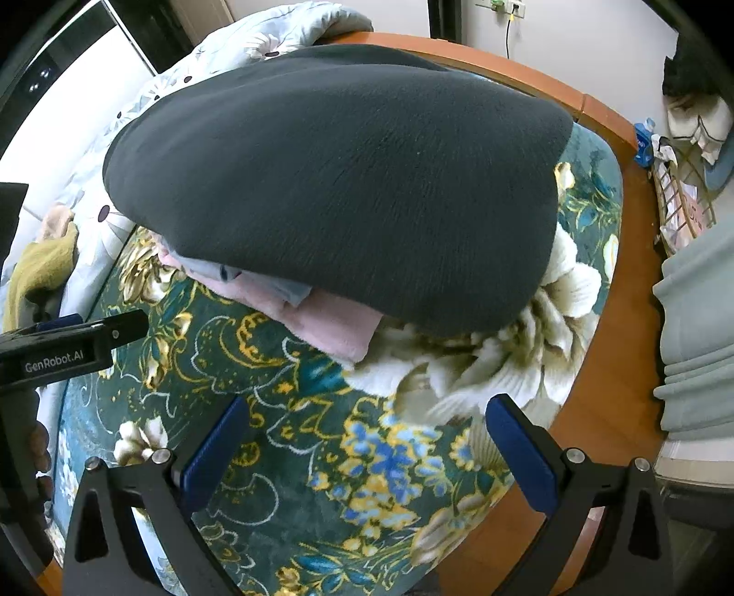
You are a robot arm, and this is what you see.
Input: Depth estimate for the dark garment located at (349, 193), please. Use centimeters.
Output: 8.2 centimeters
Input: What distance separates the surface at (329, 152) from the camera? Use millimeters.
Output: 80 millimeters
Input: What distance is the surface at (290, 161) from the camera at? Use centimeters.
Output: 8.4 centimeters
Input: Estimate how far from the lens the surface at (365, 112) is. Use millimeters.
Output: 75 millimeters
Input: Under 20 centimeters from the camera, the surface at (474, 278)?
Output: yep
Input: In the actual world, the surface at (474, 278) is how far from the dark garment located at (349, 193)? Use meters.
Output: 0.047 meters
